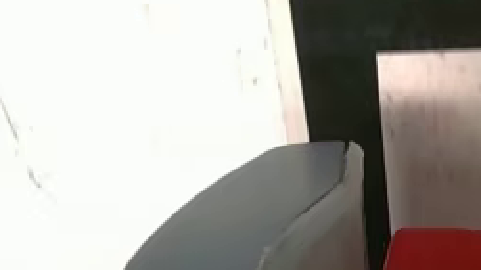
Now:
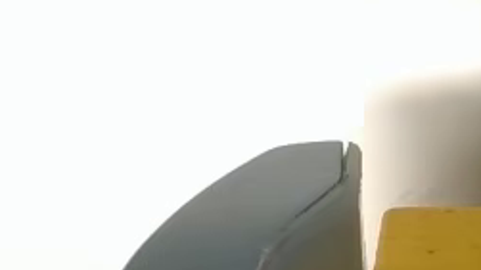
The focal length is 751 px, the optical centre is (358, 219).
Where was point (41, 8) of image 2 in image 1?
out of view
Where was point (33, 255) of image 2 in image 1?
out of view
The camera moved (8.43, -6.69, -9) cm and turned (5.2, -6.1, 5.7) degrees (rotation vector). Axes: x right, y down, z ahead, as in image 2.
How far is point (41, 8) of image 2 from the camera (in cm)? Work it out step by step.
In image 1: out of view, so can't triangulate
Depth ≈ 20.6 cm
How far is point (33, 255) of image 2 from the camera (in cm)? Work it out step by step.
In image 1: out of view, so can't triangulate
Depth ≈ 25.0 cm
